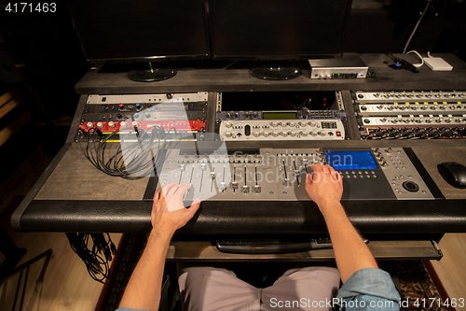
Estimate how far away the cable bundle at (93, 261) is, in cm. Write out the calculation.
Edges: (68, 232), (103, 283)
Physical size ~ 31.5 cm
Size in the image = sqrt((103 - 68)**2 + (283 - 232)**2) = 62 px
Focal length ~ 270 px
Distance = focal length * physical size / size in the image = 270 * 31.5 / 62 = 137.2 cm
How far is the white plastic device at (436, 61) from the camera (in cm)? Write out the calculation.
Edges: (424, 57), (450, 70)
Physical size ~ 15.5 cm
Size in the image = sqrt((450 - 424)**2 + (70 - 57)**2) = 29 px
Distance = focal length * physical size / size in the image = 270 * 15.5 / 29 = 144.3 cm
